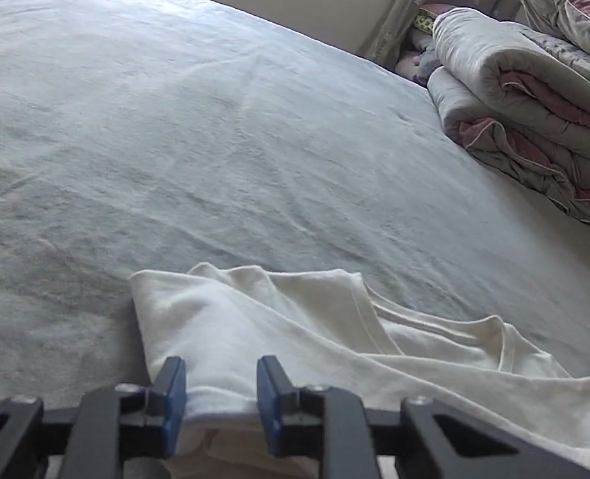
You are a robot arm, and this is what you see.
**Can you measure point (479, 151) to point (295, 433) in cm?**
roughly 91.4 cm

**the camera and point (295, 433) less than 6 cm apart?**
no

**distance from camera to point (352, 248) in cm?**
roughly 39.3 cm

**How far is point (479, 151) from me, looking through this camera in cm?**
roughly 90.8 cm

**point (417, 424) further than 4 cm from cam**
yes

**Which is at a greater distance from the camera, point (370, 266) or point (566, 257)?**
point (566, 257)

